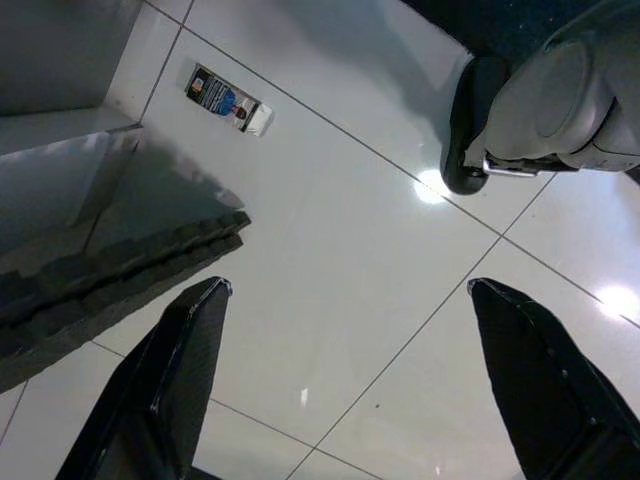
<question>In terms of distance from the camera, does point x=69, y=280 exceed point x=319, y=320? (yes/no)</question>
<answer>no</answer>
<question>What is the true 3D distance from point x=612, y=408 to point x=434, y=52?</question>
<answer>0.58 m</answer>
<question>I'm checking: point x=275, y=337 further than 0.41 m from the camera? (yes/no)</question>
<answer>yes</answer>
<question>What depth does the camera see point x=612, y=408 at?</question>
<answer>0.06 m</answer>
